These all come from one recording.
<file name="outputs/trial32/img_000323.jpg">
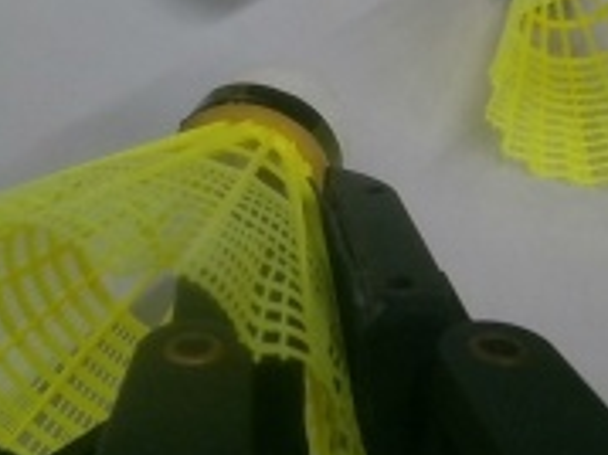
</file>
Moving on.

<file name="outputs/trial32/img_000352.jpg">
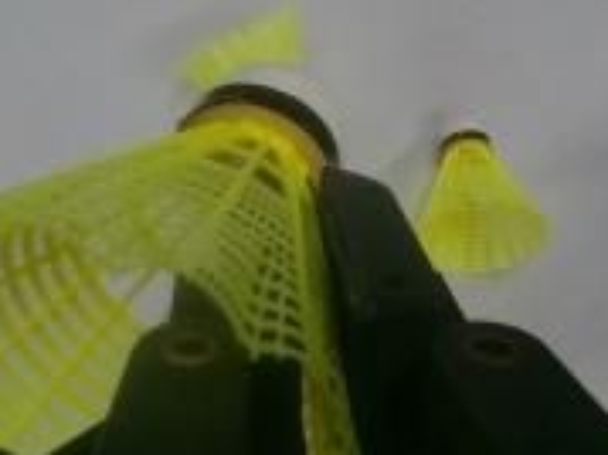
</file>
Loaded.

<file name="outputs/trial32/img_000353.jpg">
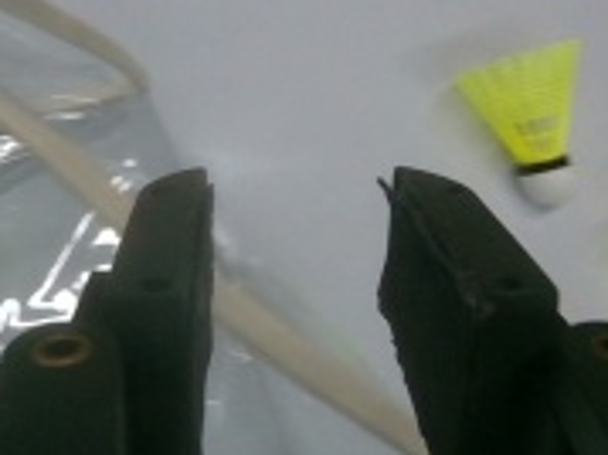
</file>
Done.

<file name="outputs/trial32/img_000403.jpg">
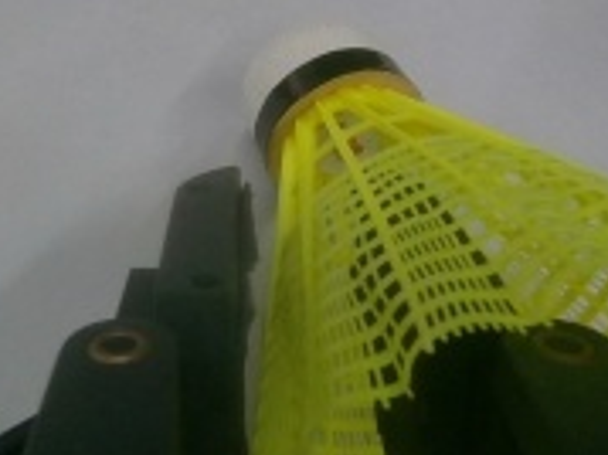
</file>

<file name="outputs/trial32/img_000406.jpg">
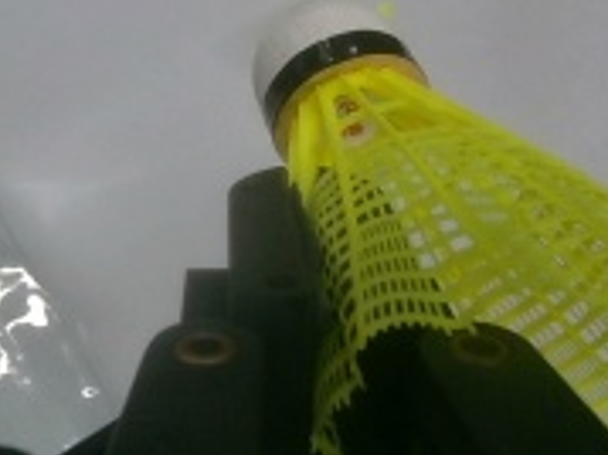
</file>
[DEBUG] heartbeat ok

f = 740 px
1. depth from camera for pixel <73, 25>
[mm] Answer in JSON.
{"result_mm": 367}
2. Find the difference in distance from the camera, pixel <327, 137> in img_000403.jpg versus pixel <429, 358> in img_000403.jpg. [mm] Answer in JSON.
{"result_mm": 21}
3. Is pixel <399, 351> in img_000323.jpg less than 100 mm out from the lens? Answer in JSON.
{"result": true}
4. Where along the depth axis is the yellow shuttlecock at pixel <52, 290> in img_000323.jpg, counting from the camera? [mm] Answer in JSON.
{"result_mm": 109}
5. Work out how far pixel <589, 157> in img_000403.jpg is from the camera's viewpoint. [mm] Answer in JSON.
{"result_mm": 152}
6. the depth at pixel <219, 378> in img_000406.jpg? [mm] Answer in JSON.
{"result_mm": 68}
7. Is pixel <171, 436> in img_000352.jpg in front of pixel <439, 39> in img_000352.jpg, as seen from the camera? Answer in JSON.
{"result": true}
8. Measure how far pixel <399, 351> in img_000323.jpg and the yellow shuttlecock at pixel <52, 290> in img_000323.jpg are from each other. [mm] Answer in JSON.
{"result_mm": 57}
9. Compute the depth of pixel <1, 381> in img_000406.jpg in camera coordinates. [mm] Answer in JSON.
{"result_mm": 308}
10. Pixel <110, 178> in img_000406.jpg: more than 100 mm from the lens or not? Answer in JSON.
{"result": true}
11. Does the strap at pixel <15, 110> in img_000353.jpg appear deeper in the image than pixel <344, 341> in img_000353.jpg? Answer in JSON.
{"result": false}
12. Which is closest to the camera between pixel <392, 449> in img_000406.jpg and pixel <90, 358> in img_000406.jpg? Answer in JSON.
{"result": "pixel <392, 449> in img_000406.jpg"}
